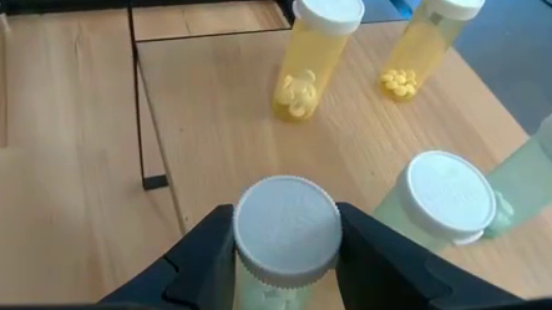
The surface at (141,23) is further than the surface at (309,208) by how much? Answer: 33.4 cm.
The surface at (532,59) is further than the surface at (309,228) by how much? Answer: 202.7 cm.
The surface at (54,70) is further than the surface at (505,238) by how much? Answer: 18.2 cm.
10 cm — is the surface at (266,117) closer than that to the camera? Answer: No.
